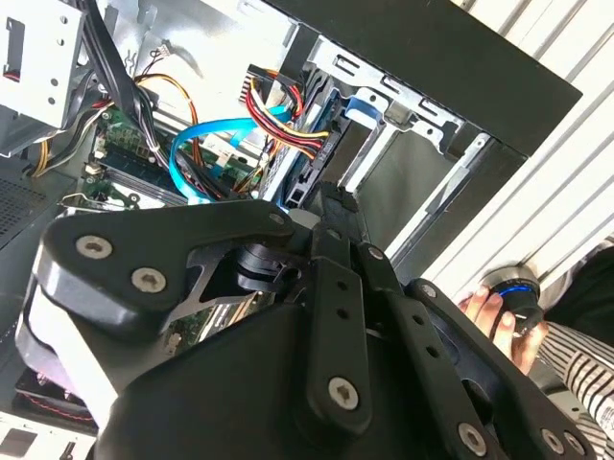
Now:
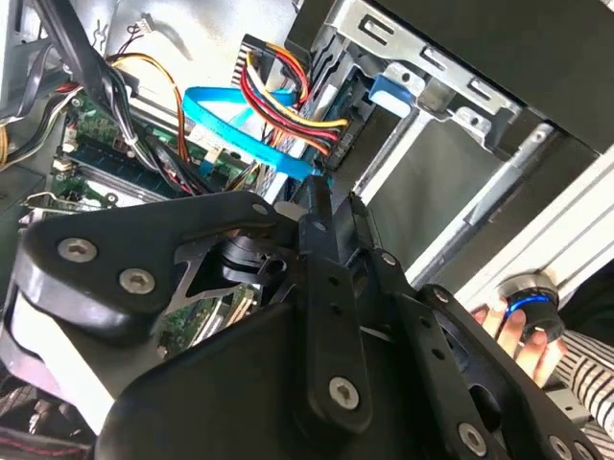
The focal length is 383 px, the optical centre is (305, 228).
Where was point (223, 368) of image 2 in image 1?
on the gripper
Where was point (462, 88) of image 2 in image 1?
[415, 107]
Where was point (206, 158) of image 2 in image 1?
[217, 163]
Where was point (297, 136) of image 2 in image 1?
[291, 145]
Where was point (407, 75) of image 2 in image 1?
[373, 96]
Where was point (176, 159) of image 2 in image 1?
[191, 164]
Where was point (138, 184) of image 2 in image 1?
[158, 185]
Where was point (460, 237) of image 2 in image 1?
[424, 224]
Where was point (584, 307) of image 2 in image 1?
[577, 303]
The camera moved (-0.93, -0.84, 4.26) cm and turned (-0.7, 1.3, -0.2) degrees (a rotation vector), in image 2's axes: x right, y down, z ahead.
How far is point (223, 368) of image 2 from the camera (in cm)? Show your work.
Match in image 1: it moves with the camera, so can't triangulate
Estimated depth ≈ 6.5 cm
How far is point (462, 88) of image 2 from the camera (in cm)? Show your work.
Match in image 1: (415, 107)
Lens distortion: small
Without the rotation = (415, 107) rotated by (0.7, -1.3, 0.2) degrees = (406, 103)
Parallax in x = 406 - 462 = -56 px
Pixels from centre = 406 - 305 = 101 px
Depth = (focal length · move right - pixels from centre · move ahead) / parallax = (383 · (-0.93) - 101 · 4.26) / (-56) = (-356.19 - 430.26) / (-56) = -786.45 / (-56) = 14.0 cm
